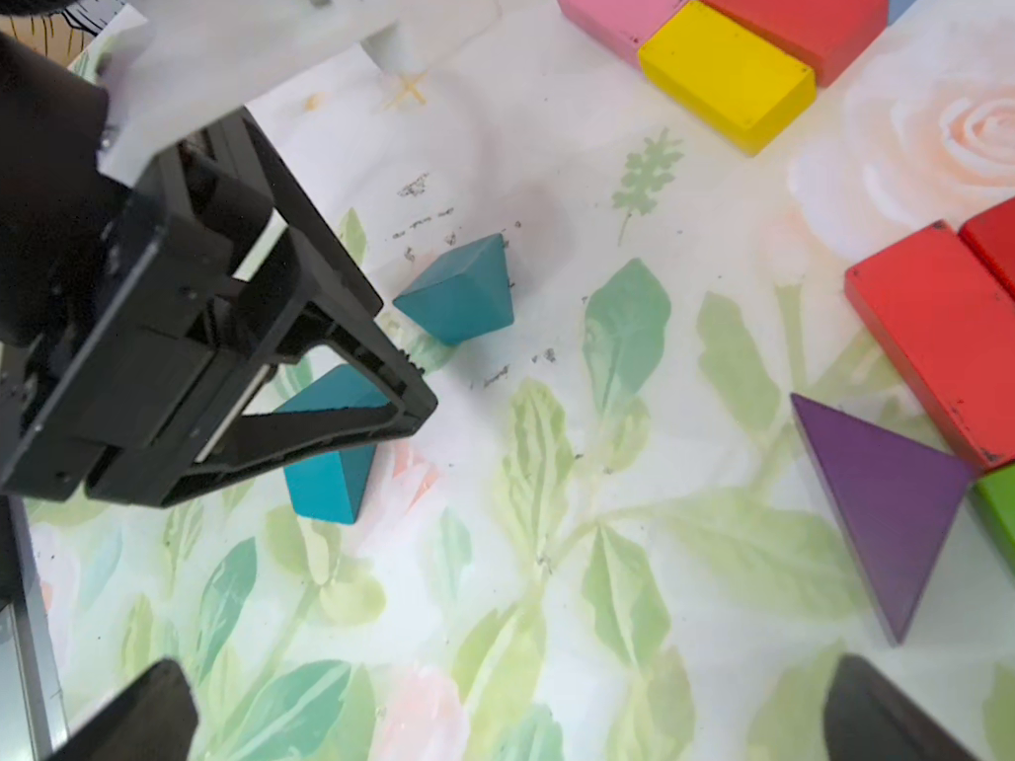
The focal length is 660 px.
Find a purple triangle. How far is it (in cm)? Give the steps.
Location: (880, 500)
Opposite edges: (839, 521), (970, 465)
Size in the image = sqrt((970 - 839)^2 + (521 - 465)^2) = 142 px
True size ≈ 3.1 cm
Depth = focal length * true size / size in the image = 660 * 3.1 / 142 = 14.4 cm
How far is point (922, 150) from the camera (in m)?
0.210
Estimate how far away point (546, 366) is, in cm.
23.7
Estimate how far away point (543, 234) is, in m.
0.259
